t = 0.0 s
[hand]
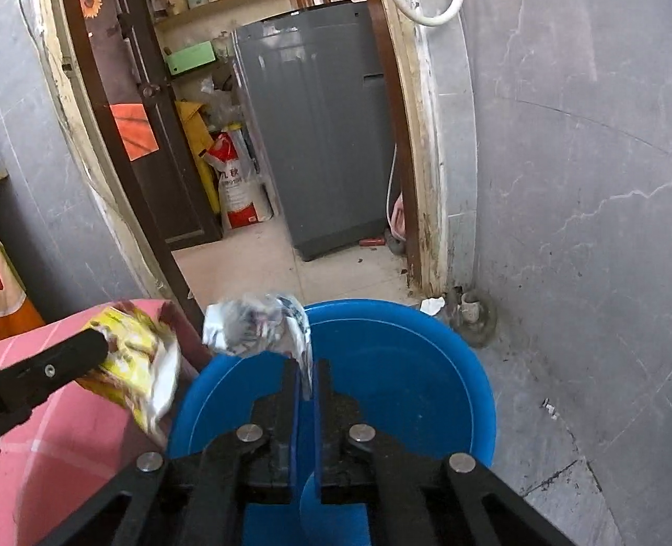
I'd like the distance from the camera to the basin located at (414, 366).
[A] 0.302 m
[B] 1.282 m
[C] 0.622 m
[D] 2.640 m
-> [A]
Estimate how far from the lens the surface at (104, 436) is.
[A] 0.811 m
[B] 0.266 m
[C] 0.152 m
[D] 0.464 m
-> [C]
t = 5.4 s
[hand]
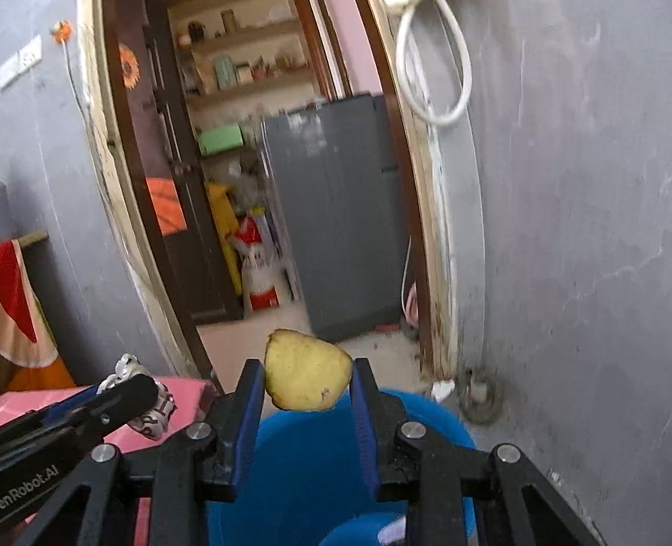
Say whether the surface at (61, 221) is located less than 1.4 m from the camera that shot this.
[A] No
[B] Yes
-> [B]
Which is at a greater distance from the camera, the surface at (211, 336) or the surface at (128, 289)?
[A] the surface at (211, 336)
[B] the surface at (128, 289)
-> [A]
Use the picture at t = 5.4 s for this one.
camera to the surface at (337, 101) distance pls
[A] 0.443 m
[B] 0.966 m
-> [B]
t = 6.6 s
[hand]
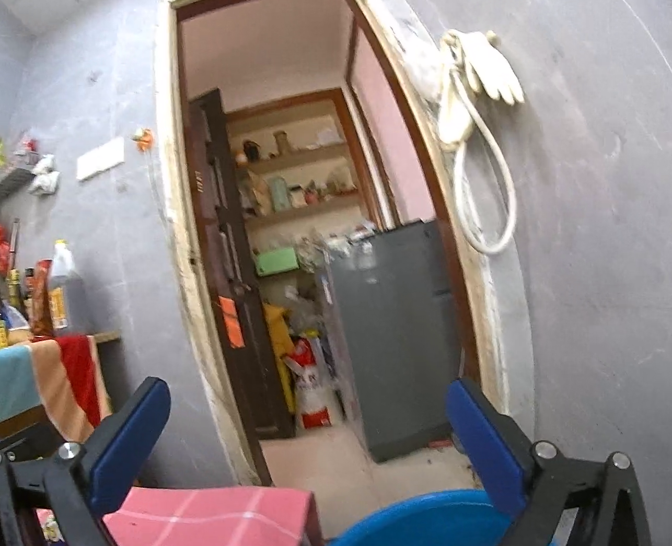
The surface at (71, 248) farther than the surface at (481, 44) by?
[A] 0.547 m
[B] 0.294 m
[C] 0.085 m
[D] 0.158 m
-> [D]
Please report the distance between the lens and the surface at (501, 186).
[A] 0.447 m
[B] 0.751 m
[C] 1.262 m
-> [B]
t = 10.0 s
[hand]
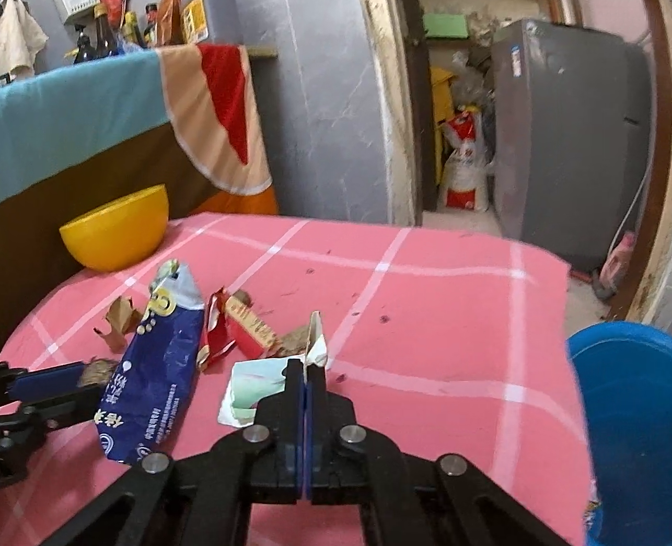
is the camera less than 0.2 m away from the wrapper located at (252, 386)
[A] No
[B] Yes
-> [B]
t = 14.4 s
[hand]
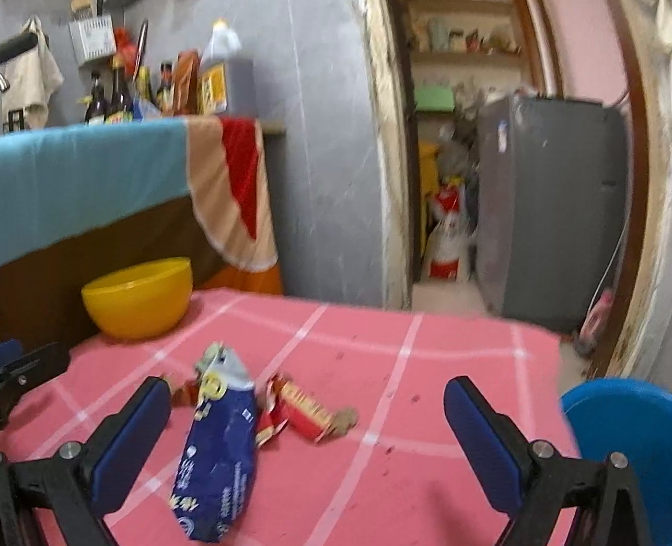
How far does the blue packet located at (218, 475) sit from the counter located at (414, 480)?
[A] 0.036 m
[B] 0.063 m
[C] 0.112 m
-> [C]
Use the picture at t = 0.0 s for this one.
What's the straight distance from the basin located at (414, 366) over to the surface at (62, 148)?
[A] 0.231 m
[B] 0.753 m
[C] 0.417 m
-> [B]
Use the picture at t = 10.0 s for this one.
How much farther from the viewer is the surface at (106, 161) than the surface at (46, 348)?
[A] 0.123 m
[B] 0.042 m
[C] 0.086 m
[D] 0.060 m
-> [A]
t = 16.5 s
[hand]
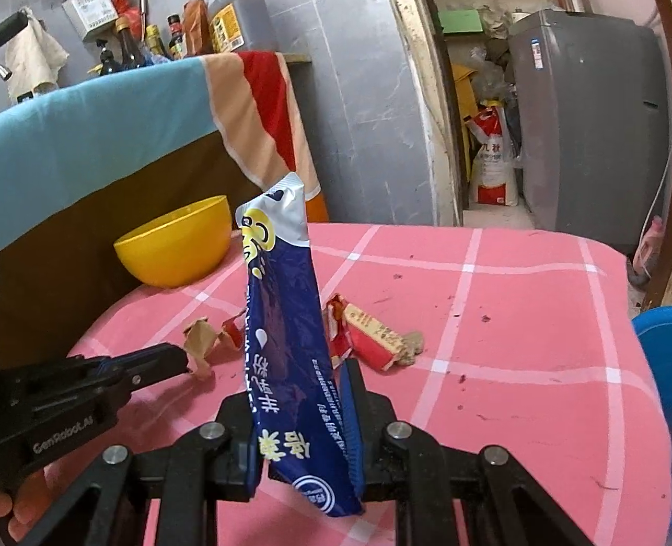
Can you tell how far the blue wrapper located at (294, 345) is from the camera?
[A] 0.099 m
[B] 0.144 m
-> [A]
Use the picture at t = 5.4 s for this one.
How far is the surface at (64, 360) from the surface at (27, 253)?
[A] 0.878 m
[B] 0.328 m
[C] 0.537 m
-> [B]
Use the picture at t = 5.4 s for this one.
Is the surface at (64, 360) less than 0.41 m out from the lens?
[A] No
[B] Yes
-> [A]
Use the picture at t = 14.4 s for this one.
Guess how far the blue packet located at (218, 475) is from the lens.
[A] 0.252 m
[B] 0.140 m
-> [B]
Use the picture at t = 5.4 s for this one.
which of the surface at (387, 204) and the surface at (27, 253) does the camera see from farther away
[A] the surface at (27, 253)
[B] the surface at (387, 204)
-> [B]
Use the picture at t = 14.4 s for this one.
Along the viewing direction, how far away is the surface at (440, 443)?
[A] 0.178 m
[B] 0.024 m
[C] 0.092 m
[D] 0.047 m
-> [A]
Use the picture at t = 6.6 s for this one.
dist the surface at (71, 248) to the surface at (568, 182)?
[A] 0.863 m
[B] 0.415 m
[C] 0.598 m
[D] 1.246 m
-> [D]
